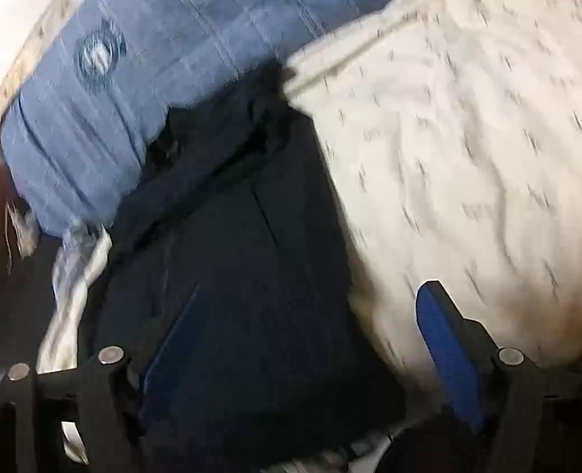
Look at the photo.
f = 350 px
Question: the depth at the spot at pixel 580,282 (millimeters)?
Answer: That's 163 mm.

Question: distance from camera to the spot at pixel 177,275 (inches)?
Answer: That's 16.3 in.

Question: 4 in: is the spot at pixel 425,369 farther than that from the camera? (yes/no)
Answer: yes

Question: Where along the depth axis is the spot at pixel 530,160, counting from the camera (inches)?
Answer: I'd estimate 9.0 in.

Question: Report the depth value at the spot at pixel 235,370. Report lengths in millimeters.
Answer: Depth: 276 mm.

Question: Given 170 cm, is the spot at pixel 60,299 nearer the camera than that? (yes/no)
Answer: yes

